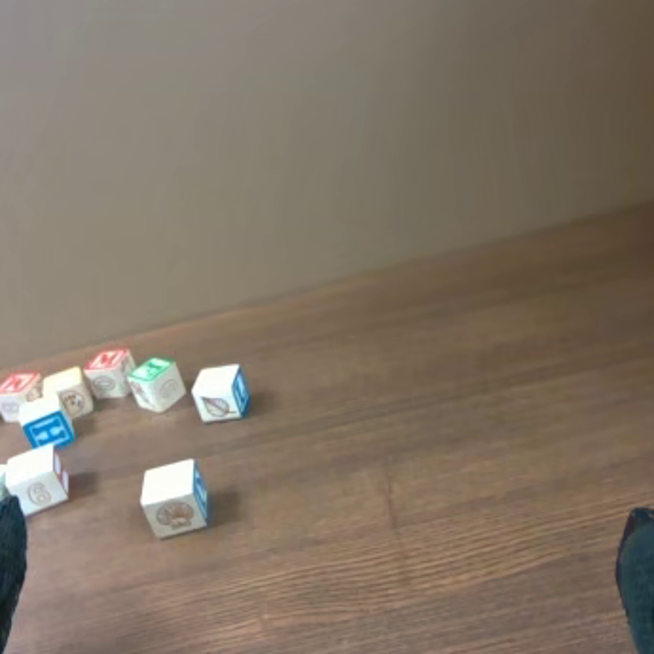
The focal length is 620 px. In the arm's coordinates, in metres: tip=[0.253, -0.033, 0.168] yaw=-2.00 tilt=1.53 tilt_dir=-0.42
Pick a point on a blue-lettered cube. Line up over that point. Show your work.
Blue-lettered cube: at (220, 387)
Where the gripper would land: below the image
Offset right in the image ~ -0.108 m
Offset up in the image ~ 0.304 m
Image right, in the arm's axes = (cos(yaw), sin(yaw)) = (cos(-2.00), sin(-2.00)) = (-0.416, -0.909)
Image up, in the arm's axes = (-sin(yaw), cos(yaw)) = (0.909, -0.416)
Move = offset right * image right + offset up * image up = -0.108 * (-0.416, -0.909) + 0.304 * (0.909, -0.416) = (0.321, -0.028) m
Target = tip + move = (0.253, -0.033) + (0.321, -0.028) = (0.574, -0.061) m
Length of the move = sqrt(0.321**2 + (-0.028)**2) = 0.322 m
Lined up before the move (within 0.02 m)? 0.322 >= 0.02, so no
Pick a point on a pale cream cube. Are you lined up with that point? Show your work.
Pale cream cube: at (35, 480)
Where the gripper would land: below the image
Offset right in the image ~ -0.223 m
Offset up in the image ~ 0.235 m
Image right, in the arm's axes = (cos(yaw), sin(yaw)) = (cos(-2.00), sin(-2.00)) = (-0.416, -0.909)
Image up, in the arm's axes = (-sin(yaw), cos(yaw)) = (0.909, -0.416)
Move = offset right * image right + offset up * image up = -0.223 * (-0.416, -0.909) + 0.235 * (0.909, -0.416) = (0.306, 0.105) m
Target = tip + move = (0.253, -0.033) + (0.306, 0.105) = (0.559, 0.072) m
Length of the move = sqrt(0.306**2 + 0.105**2) = 0.324 m
Lined up (within 0.02 m)? 0.324 >= 0.02, so no
